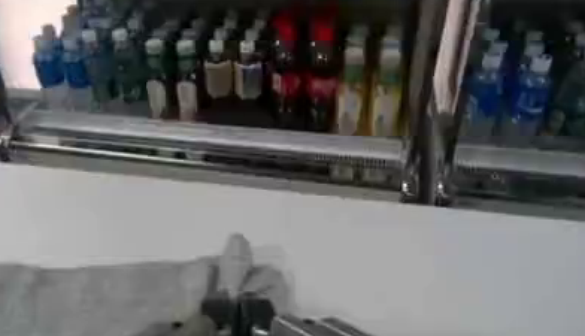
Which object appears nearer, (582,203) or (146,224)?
(146,224)

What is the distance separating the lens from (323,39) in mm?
1026

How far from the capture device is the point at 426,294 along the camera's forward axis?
0.237 meters

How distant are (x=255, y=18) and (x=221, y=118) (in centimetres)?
25.2

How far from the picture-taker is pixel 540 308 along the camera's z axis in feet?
0.764

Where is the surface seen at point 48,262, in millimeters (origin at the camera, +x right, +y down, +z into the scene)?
(-129, 50, 245)

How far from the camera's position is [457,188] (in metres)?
1.075

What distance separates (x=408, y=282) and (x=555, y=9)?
105.2 centimetres

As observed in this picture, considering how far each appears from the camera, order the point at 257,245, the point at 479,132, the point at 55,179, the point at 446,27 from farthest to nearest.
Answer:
1. the point at 479,132
2. the point at 446,27
3. the point at 55,179
4. the point at 257,245

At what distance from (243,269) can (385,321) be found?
7.0 cm

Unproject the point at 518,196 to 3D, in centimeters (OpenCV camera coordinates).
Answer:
(45.8, 6.1, 107.9)

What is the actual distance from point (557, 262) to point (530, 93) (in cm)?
82.0

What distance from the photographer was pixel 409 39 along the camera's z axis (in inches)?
43.22

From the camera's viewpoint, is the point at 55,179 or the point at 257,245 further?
the point at 55,179

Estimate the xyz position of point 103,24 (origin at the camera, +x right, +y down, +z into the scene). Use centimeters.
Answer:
(-44.1, -33.4, 112.7)

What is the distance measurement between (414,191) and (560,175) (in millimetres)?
264

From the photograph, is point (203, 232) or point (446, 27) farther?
point (446, 27)

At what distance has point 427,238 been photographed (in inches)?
10.61

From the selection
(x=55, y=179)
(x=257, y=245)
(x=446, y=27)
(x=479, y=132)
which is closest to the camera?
(x=257, y=245)

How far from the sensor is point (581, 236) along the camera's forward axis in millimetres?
273

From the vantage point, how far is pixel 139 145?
1146mm

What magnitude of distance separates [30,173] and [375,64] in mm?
849

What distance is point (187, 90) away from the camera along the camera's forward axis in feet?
3.651
